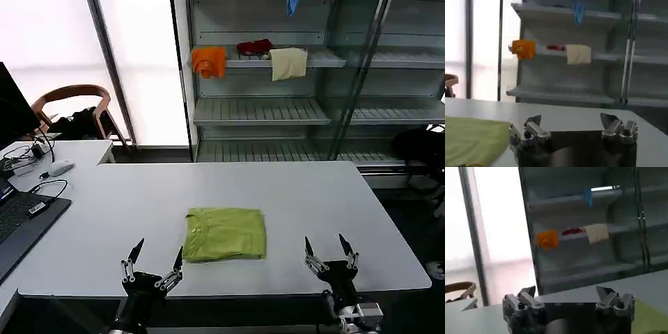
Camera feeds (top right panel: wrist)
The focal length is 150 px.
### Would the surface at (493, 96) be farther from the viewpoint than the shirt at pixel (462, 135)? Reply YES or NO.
YES

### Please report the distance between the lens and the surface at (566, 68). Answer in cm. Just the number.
159.0

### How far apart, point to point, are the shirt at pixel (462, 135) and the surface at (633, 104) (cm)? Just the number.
121.5

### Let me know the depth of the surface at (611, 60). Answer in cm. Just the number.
121.4

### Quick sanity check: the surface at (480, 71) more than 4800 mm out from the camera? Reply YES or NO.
NO

